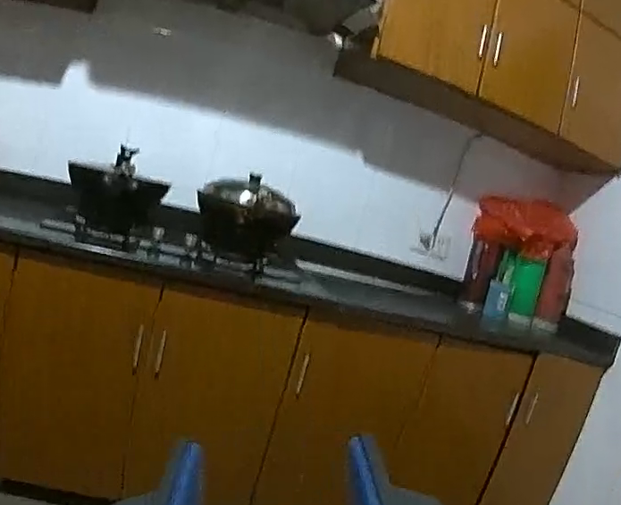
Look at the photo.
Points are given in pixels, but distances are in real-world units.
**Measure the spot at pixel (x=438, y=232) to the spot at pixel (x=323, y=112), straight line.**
That's roughly 66 cm.

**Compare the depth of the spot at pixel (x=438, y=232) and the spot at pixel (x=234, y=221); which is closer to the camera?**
The closer one is the spot at pixel (x=234, y=221).

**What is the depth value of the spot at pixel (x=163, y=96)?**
183 cm.

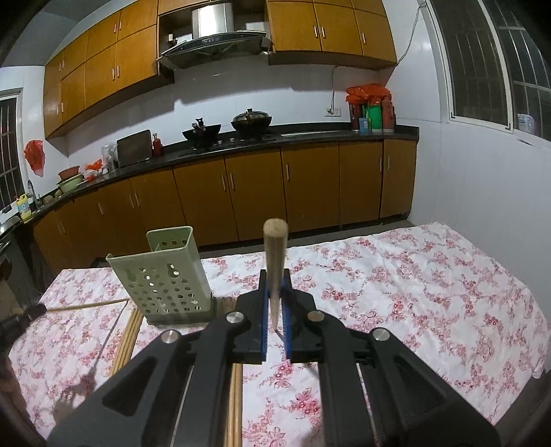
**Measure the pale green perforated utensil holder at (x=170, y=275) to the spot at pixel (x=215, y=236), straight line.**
That's roughly 138 cm.

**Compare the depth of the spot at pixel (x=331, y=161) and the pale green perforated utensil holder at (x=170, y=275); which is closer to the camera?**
The closer one is the pale green perforated utensil holder at (x=170, y=275).

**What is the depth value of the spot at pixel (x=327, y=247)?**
47 cm.

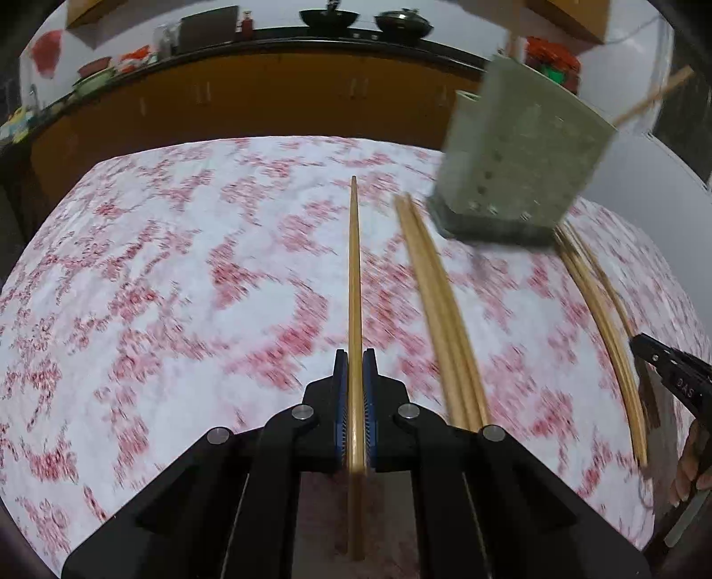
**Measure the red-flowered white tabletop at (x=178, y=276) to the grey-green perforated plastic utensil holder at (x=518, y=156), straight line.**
That's roughly 24 cm.

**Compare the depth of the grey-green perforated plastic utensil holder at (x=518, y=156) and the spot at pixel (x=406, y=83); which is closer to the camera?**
The closer one is the grey-green perforated plastic utensil holder at (x=518, y=156).

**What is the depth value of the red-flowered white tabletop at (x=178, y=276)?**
15 cm.

